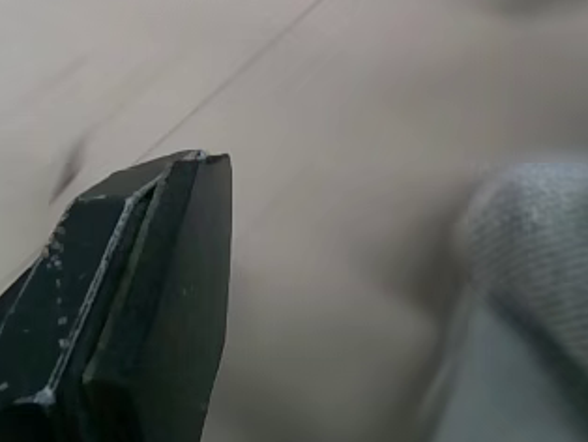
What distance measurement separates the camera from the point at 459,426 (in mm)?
129

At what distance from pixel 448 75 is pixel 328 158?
0.042 metres

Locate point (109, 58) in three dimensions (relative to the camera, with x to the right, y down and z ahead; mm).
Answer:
(-57, -51, 231)

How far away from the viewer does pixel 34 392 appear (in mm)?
60

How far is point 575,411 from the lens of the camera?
0.123 m

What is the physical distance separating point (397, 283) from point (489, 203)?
54 millimetres

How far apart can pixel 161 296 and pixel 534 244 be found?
52mm

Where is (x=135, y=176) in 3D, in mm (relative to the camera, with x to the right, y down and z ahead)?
(-17, -5, 83)

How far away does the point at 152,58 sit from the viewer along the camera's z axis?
227 mm

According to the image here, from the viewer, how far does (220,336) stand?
0.091 metres

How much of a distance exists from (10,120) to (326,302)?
0.387 ft

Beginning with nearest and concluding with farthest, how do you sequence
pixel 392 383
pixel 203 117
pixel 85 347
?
pixel 85 347
pixel 392 383
pixel 203 117

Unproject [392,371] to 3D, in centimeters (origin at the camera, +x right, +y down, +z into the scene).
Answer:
(1.9, 2.8, 14.1)

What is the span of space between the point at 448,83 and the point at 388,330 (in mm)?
78

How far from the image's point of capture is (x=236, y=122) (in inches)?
7.95

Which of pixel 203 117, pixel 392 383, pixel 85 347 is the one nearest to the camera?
pixel 85 347

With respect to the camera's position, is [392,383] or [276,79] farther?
[276,79]

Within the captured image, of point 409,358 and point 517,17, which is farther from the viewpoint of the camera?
point 517,17

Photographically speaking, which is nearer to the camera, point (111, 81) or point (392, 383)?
point (392, 383)

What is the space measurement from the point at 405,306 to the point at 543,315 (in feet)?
0.194

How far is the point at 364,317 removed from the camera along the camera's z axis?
152 millimetres

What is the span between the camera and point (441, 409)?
132 mm

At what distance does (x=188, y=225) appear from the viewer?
77mm
